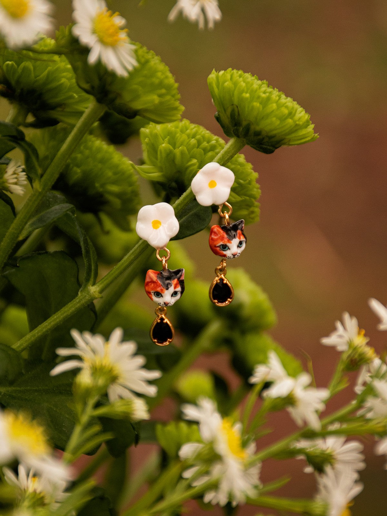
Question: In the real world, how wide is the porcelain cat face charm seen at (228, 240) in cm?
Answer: 1.0

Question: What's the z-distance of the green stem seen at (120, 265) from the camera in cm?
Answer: 19.6

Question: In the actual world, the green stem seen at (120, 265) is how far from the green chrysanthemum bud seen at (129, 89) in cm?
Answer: 4.2

